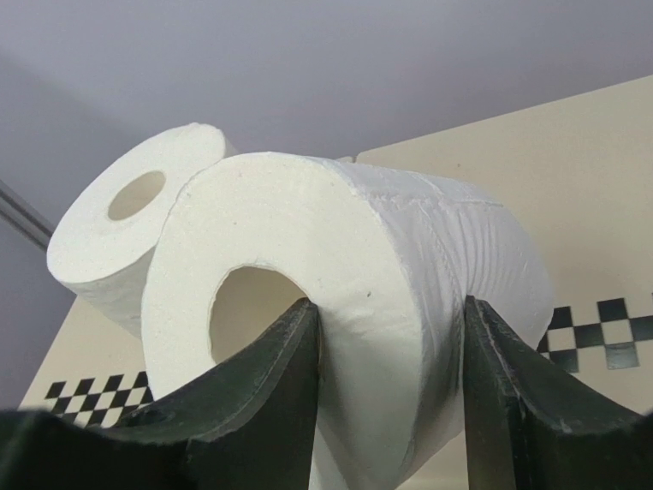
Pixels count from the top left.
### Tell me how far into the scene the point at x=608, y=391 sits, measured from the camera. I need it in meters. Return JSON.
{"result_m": 0.220}

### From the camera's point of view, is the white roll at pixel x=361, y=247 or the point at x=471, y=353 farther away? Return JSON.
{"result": "white roll at pixel x=361, y=247"}

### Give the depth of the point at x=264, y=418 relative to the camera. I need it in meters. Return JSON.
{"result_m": 0.080}

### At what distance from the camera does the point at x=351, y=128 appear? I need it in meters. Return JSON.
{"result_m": 0.602}

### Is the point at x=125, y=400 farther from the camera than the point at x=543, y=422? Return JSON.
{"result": true}

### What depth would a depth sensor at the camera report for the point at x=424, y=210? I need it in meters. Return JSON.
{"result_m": 0.142}

